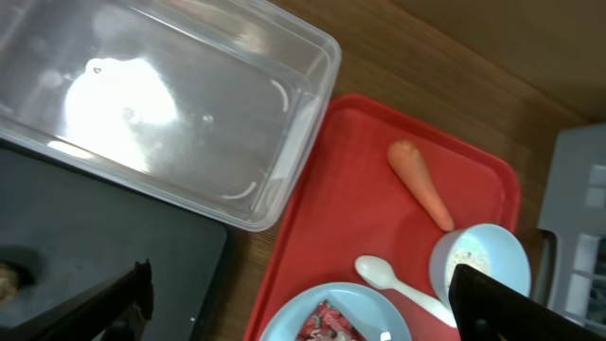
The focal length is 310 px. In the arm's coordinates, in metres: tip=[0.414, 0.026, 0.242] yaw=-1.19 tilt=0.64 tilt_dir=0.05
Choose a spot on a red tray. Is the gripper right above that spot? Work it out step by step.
Red tray: at (354, 217)
Spot straight below the gripper: (248, 232)
Error right in the image ≈ 0.126 m
Error up in the image ≈ 0.018 m
Image right, in the arm's axes = (cos(yaw), sin(yaw)) = (cos(-1.19), sin(-1.19)) = (0.372, -0.928)
Image up, in the arm's axes = (-sin(yaw), cos(yaw)) = (0.928, 0.372)
Move = error right * image right + error up * image up = 0.126 * (0.372, -0.928) + 0.018 * (0.928, 0.372) = (0.064, -0.110) m
Target = tip + move = (0.414, 0.026) + (0.064, -0.110) = (0.478, -0.084) m
Length of the move = sqrt(0.064^2 + (-0.110)^2) = 0.127 m
Lined up (within 0.02 m)? 0.127 >= 0.02, so no
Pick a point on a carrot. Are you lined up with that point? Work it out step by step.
Carrot: at (404, 157)
Spot straight below the gripper: (248, 232)
Error right in the image ≈ 0.175 m
Error up in the image ≈ 0.086 m
Image right, in the arm's axes = (cos(yaw), sin(yaw)) = (cos(-1.19), sin(-1.19)) = (0.372, -0.928)
Image up, in the arm's axes = (-sin(yaw), cos(yaw)) = (0.928, 0.372)
Move = error right * image right + error up * image up = 0.175 * (0.372, -0.928) + 0.086 * (0.928, 0.372) = (0.145, -0.130) m
Target = tip + move = (0.414, 0.026) + (0.145, -0.130) = (0.559, -0.104) m
Length of the move = sqrt(0.145^2 + (-0.130)^2) = 0.195 m
Lined up (within 0.02 m)? 0.195 >= 0.02, so no
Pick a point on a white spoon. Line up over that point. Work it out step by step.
White spoon: at (375, 270)
Spot straight below the gripper: (248, 232)
Error right in the image ≈ 0.146 m
Error up in the image ≈ -0.043 m
Image right, in the arm's axes = (cos(yaw), sin(yaw)) = (cos(-1.19), sin(-1.19)) = (0.372, -0.928)
Image up, in the arm's axes = (-sin(yaw), cos(yaw)) = (0.928, 0.372)
Move = error right * image right + error up * image up = 0.146 * (0.372, -0.928) + (-0.043) * (0.928, 0.372) = (0.014, -0.151) m
Target = tip + move = (0.414, 0.026) + (0.014, -0.151) = (0.428, -0.125) m
Length of the move = sqrt(0.014^2 + (-0.151)^2) = 0.152 m
Already lined up (within 0.02 m)? 0.152 >= 0.02, so no
